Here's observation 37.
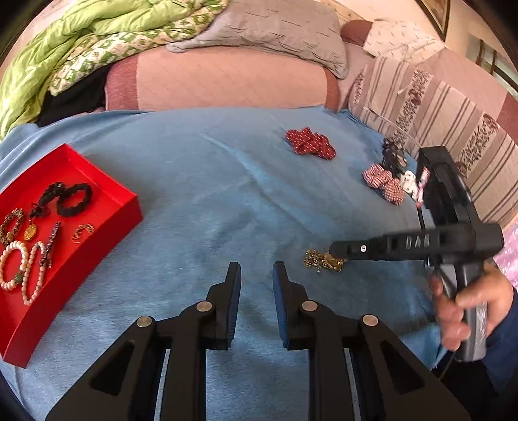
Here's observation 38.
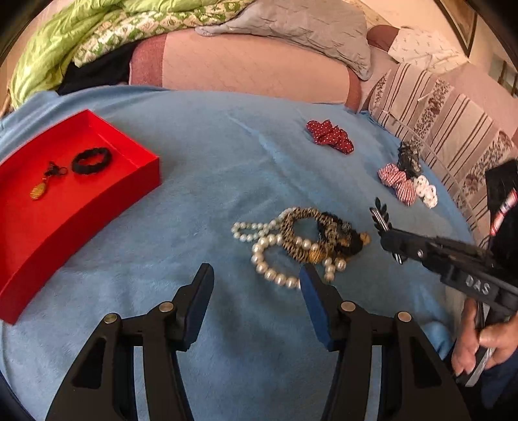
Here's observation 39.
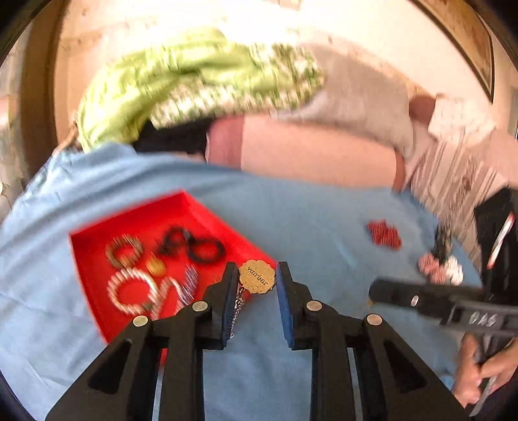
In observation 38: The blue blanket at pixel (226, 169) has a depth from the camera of 234 millimeters.
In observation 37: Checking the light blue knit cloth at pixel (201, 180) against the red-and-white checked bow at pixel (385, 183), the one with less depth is the light blue knit cloth.
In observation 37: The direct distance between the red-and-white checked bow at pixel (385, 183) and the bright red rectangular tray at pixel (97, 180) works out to 458 millimeters.
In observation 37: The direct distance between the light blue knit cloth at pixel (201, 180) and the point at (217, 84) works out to 377 millimeters.
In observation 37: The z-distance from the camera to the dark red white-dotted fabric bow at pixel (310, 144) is 331 millimeters.
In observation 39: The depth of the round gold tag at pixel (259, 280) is 112 millimeters.
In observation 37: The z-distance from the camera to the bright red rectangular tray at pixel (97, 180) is 193 millimeters.
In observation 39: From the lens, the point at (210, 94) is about 494 millimeters away.
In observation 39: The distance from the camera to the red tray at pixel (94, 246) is 239 millimeters.
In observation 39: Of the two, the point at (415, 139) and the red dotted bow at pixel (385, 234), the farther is the point at (415, 139).
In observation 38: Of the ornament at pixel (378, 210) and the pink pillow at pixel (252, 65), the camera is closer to the ornament.
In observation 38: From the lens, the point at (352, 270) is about 183 millimeters away.
